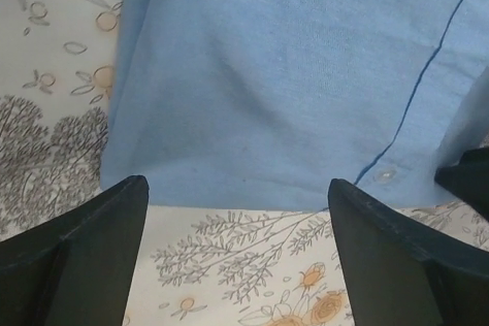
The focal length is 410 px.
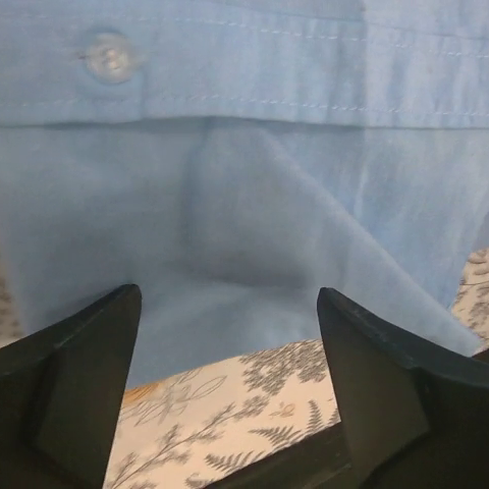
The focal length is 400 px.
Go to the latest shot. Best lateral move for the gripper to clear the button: right.
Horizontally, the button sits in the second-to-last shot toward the right.
